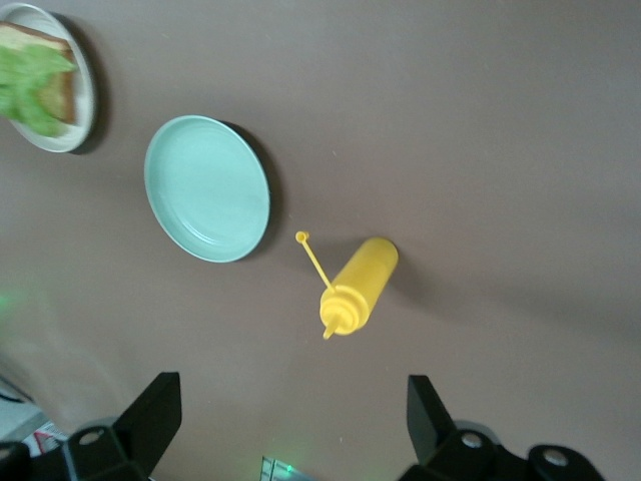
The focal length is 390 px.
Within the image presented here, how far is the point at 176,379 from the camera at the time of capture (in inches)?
5.93

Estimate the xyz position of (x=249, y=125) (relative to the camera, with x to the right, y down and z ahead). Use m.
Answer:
(-0.091, -0.145, 0.481)

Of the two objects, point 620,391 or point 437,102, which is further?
point 620,391

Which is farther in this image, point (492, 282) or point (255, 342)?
point (255, 342)

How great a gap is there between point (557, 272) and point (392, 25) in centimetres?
30.4

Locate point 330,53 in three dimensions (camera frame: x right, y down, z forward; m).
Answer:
(0.008, -0.203, 0.415)

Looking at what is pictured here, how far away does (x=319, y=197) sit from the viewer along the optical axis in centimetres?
47.9

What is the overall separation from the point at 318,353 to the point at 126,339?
1.330 feet

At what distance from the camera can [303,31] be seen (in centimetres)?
41.8

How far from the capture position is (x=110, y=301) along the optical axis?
71.3cm

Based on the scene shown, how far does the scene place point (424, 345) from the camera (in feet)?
1.615

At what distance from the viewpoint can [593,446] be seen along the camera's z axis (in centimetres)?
45.1

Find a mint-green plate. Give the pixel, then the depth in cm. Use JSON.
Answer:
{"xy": [204, 188], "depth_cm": 53.5}

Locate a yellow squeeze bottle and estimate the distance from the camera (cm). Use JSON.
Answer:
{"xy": [359, 286], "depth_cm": 36.2}

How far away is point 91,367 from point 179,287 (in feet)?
1.209

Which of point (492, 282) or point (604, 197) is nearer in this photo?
point (604, 197)

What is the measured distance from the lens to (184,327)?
2.162 feet

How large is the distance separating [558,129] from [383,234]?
206 mm

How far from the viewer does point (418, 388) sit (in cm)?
13.3
